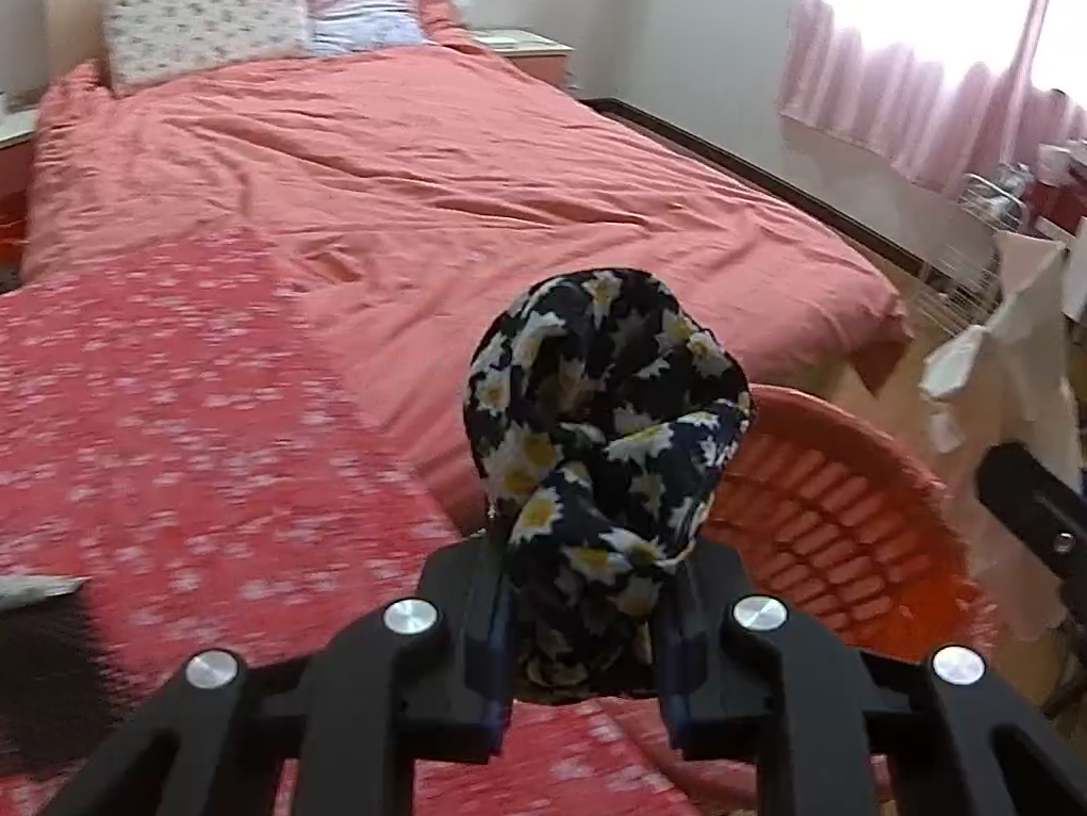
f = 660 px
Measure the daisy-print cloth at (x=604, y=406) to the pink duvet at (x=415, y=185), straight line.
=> approx. 1138 mm
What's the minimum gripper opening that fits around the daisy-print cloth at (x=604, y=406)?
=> approx. 38 mm
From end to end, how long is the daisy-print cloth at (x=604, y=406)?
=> approx. 54 mm
